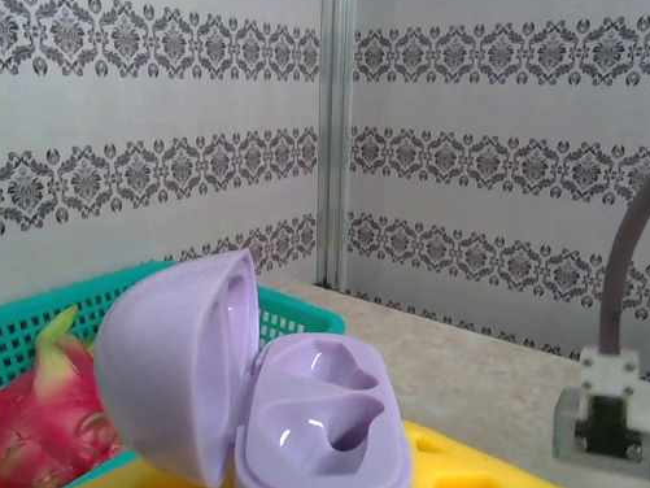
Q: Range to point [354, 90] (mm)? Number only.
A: 774
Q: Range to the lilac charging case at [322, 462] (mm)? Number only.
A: 63
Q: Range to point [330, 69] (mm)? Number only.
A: 765
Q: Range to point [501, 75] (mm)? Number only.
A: 650
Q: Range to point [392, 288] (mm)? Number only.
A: 814
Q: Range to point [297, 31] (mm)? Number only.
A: 712
